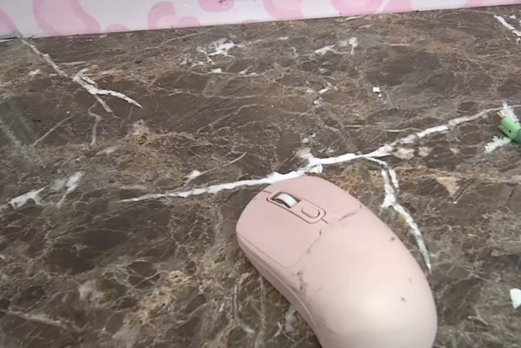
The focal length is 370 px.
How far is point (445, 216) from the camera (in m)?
0.219
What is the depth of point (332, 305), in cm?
15.8
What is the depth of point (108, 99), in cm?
29.4
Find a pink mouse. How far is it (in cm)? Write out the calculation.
Pixel: (318, 244)
Opposite edges: (298, 312), (393, 232)
Size in pixels = sqrt((393 - 298)^2 + (312 - 232)^2) = 124 px
Actual size: about 5.5 cm
Distance = focal length * actual size / size in pixels = 370 * 5.5 / 124 = 16.4 cm
